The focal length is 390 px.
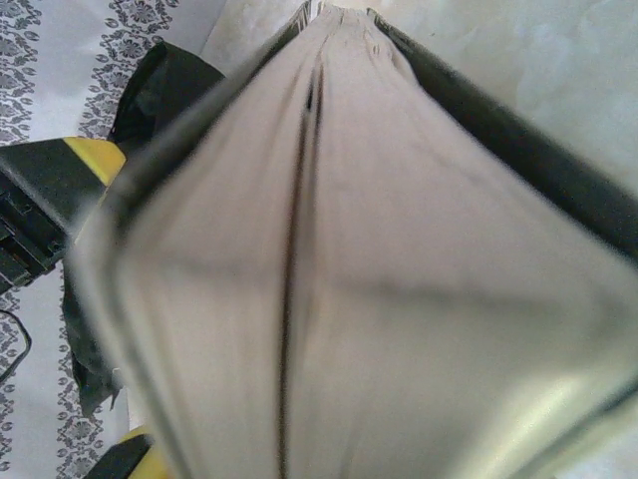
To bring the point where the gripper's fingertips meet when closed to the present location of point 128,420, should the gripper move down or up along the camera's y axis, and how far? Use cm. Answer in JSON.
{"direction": "down", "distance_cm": 30.5}

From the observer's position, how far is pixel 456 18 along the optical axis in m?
0.208

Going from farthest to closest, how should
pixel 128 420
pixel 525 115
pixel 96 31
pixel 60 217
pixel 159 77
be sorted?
pixel 128 420, pixel 96 31, pixel 159 77, pixel 60 217, pixel 525 115

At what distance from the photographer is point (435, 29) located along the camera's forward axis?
0.717 ft

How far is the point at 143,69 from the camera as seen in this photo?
403 millimetres

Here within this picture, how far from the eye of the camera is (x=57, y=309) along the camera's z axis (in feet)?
2.479

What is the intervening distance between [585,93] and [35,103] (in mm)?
676

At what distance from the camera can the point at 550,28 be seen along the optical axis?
17.0 centimetres

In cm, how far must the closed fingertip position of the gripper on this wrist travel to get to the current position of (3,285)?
22.3

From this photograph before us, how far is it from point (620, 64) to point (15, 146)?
11.52 inches

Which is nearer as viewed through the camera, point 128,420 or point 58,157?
point 58,157

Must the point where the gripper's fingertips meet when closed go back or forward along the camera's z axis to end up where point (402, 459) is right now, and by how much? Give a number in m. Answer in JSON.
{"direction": "back", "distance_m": 0.035}

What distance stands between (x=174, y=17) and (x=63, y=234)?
0.390 meters

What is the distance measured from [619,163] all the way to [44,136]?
74.7 centimetres

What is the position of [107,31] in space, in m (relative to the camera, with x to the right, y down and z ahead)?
(-0.268, -0.268, 0.490)

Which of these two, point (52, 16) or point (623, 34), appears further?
point (52, 16)

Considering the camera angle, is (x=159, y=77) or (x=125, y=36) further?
(x=125, y=36)

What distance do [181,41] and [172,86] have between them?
10.38 inches

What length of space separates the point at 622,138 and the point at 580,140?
0.014 m

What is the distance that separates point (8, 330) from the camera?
0.697 m

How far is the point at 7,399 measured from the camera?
2.166ft

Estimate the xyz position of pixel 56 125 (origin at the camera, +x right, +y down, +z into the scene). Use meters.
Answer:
(-0.413, -0.186, 0.609)

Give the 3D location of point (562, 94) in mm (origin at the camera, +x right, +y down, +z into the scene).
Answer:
(104, -64, 165)

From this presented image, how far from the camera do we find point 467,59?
0.662 ft

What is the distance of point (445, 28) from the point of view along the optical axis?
0.699ft

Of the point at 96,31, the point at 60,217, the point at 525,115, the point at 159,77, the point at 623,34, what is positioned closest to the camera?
the point at 623,34

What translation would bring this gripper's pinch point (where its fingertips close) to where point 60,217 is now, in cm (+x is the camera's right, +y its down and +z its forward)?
(-14.5, -5.0, 12.3)
